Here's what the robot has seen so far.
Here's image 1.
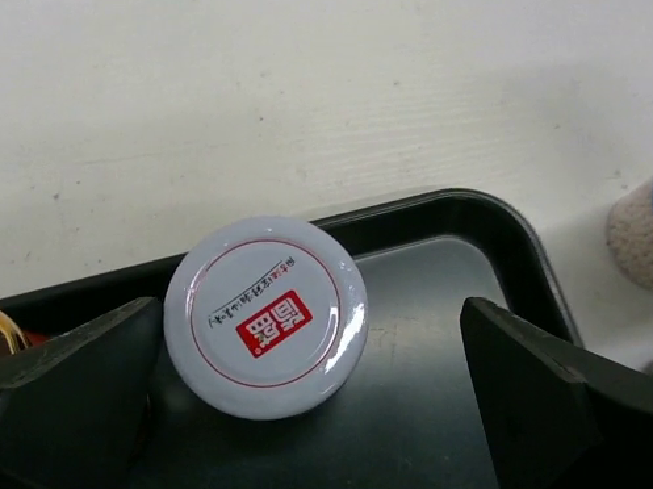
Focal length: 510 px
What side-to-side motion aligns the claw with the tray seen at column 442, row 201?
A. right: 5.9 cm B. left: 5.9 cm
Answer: A. right: 5.9 cm
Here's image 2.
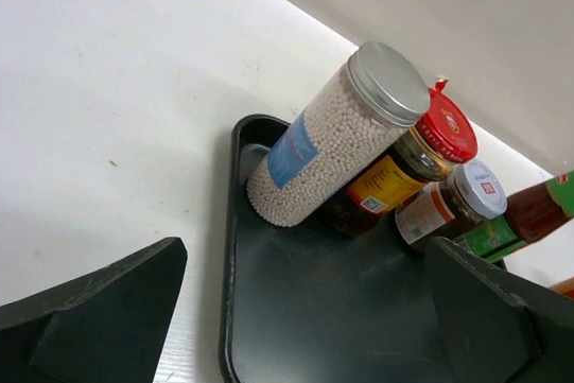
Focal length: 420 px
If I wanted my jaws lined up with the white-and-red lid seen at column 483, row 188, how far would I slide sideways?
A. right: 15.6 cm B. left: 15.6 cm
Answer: A. right: 15.6 cm
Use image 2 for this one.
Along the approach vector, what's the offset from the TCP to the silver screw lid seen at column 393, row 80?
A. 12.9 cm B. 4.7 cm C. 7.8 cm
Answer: A. 12.9 cm
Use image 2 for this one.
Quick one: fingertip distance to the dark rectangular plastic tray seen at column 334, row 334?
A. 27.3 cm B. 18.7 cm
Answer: B. 18.7 cm
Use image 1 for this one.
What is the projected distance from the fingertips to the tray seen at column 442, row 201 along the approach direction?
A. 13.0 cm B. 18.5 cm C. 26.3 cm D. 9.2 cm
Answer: D. 9.2 cm
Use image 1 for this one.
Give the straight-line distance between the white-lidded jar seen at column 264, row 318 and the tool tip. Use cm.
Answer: 1.4 cm.
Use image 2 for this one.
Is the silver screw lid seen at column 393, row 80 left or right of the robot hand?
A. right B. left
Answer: A. right
